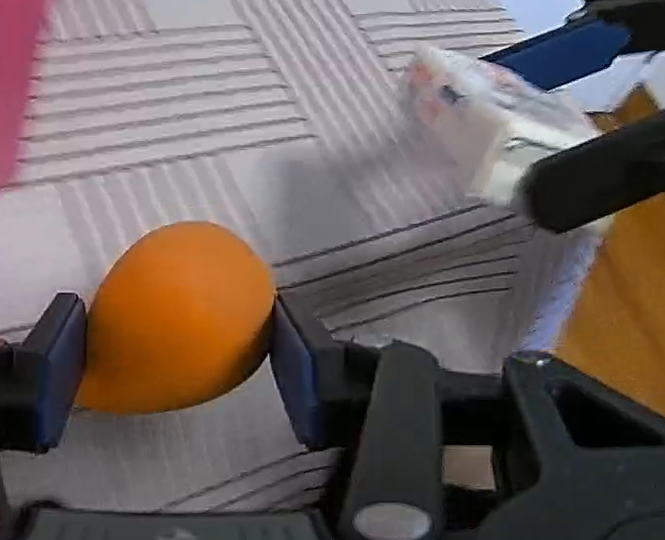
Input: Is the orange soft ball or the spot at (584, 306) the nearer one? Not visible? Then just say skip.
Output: orange soft ball
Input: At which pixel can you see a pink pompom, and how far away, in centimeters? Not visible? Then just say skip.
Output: skip
